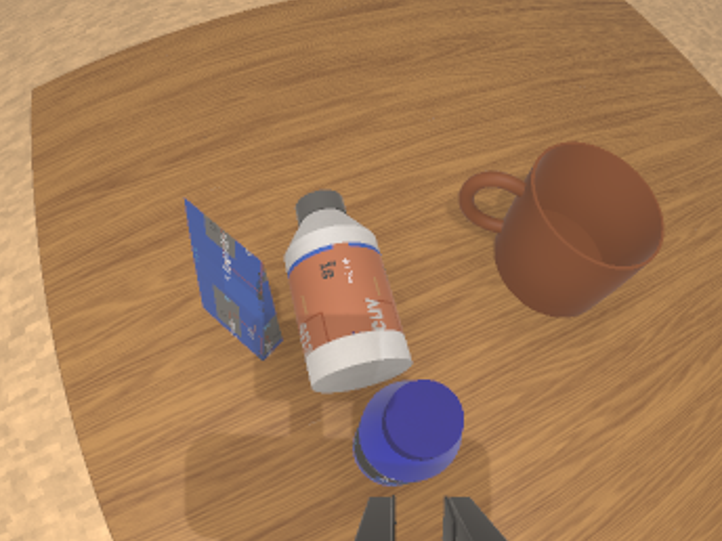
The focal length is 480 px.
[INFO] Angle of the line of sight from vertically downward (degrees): 27
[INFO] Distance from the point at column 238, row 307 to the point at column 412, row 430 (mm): 122
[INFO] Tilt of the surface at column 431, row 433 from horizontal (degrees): 0
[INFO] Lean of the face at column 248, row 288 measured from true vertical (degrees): 10
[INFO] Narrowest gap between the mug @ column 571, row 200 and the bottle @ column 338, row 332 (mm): 60
